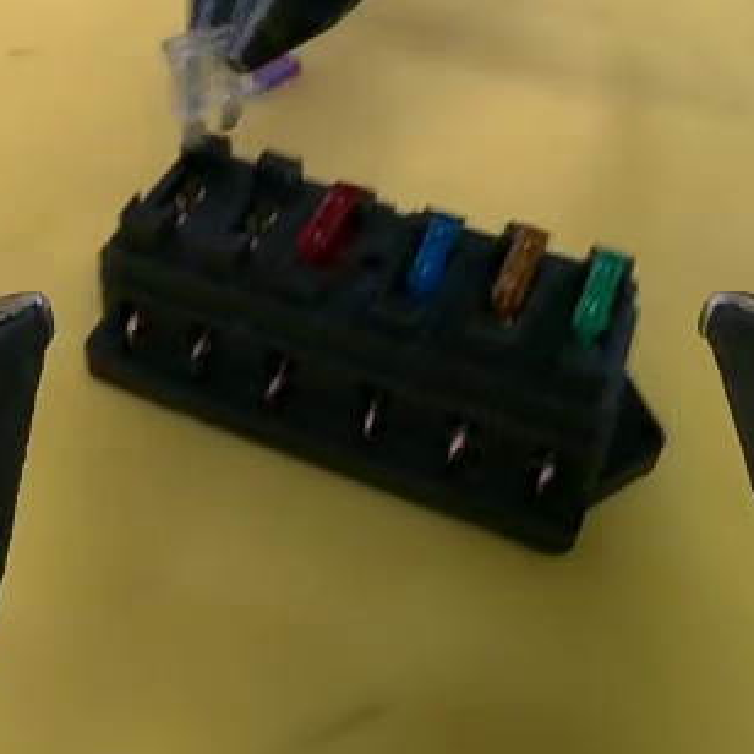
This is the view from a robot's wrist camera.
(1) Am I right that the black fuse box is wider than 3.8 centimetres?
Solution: Yes
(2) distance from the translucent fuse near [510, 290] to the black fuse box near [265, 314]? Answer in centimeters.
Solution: 4.2
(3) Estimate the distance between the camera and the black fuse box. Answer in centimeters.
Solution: 16.9
